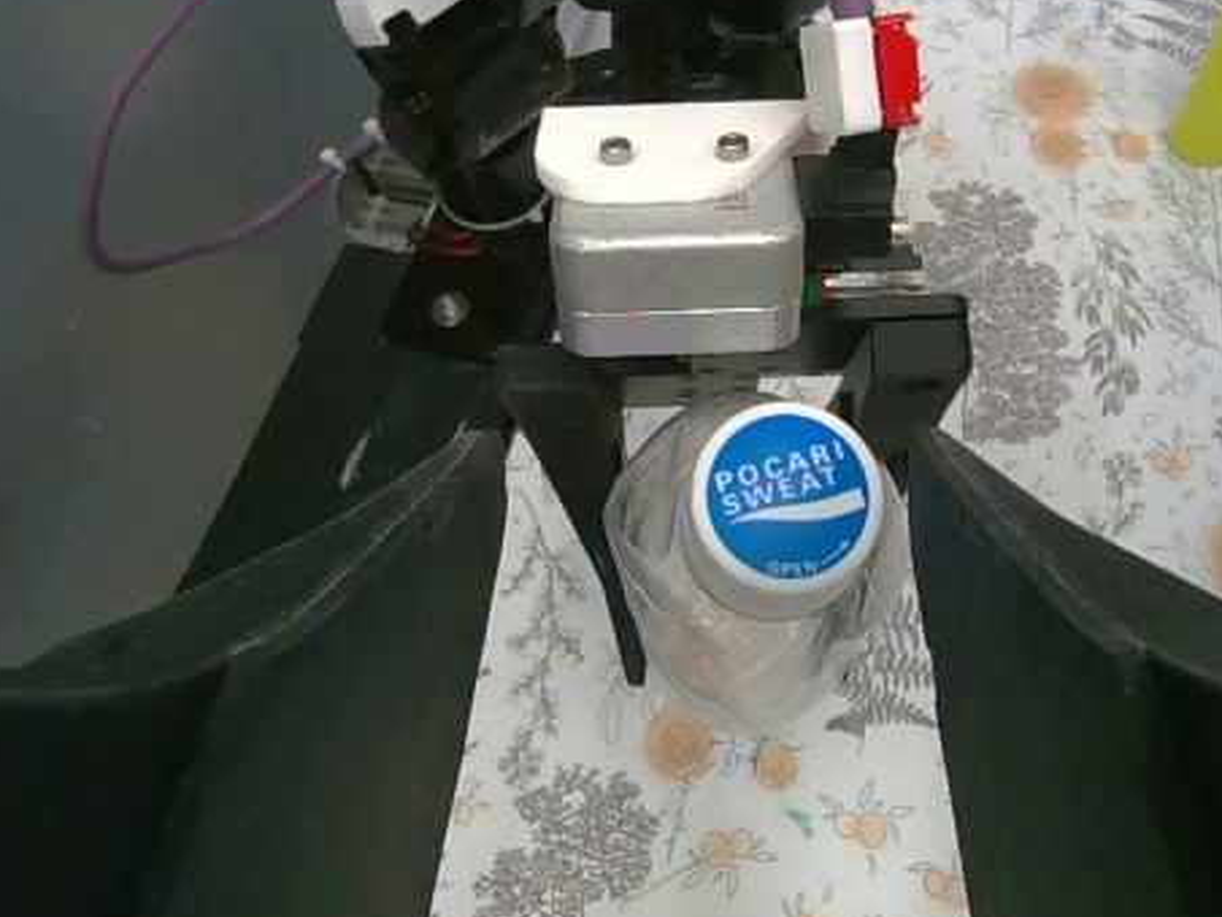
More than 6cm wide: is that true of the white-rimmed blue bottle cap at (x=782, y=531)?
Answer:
No.
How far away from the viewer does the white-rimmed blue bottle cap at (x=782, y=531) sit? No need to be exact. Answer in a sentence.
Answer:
In this image, the depth of the white-rimmed blue bottle cap at (x=782, y=531) is roughly 15cm.
